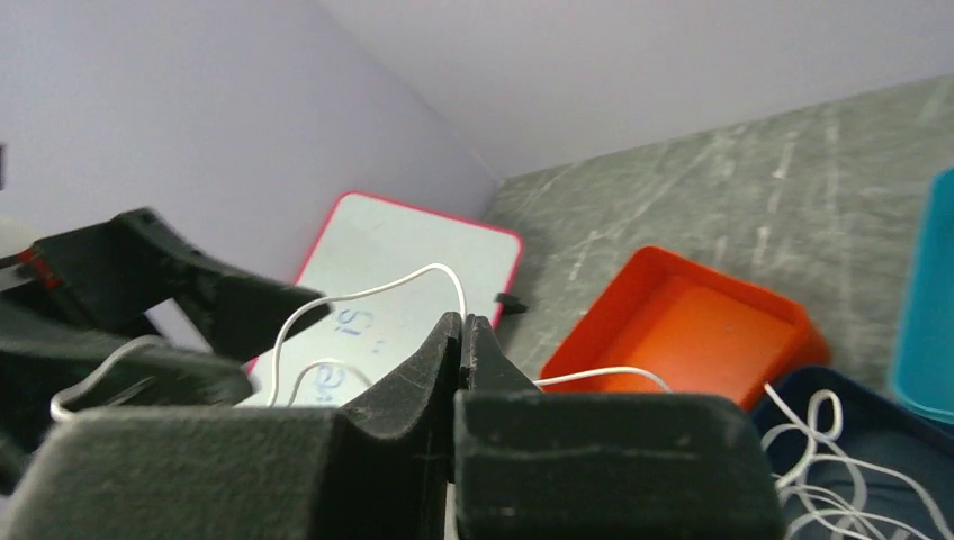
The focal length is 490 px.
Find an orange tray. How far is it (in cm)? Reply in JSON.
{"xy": [681, 321], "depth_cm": 48.0}
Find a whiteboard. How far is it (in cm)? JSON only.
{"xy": [386, 236], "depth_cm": 70.9}
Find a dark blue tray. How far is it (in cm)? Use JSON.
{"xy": [889, 438], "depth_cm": 31.6}
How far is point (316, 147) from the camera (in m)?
0.742
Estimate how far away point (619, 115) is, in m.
0.662
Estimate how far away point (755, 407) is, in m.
0.334
